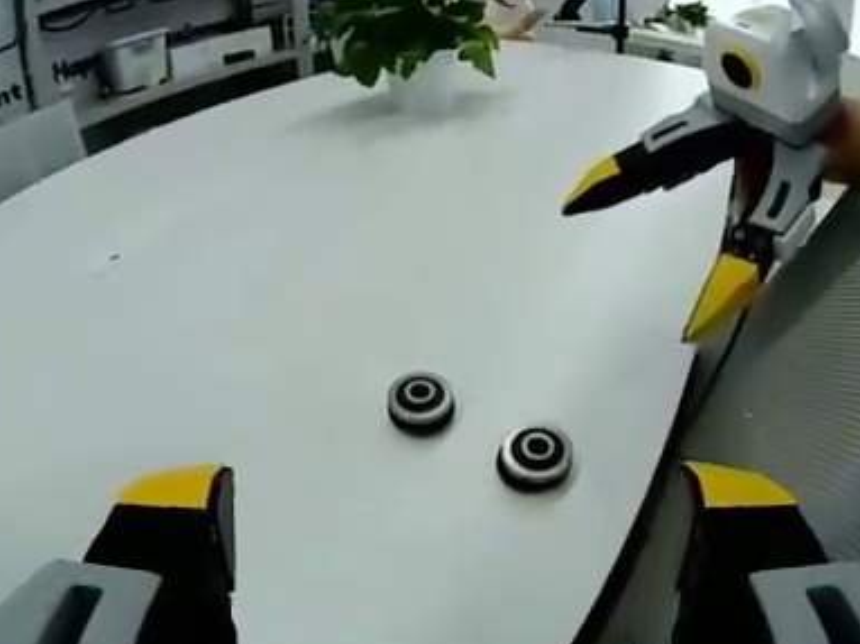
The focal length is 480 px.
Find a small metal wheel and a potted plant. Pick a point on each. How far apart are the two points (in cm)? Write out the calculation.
Small metal wheel: at (421, 398), depth ≈ 29.0 cm
Potted plant: at (405, 28), depth ≈ 79.7 cm
Gap across the image ≈ 51.6 cm
Depth gap = 79.7 - 29.0 = 50.7 cm
Distance = √(gap across the image² + depth gap²) = √(51.6² + 50.7²) = 72.3 cm
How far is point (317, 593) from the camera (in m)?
0.19
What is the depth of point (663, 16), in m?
3.67
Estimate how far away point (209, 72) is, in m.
1.97
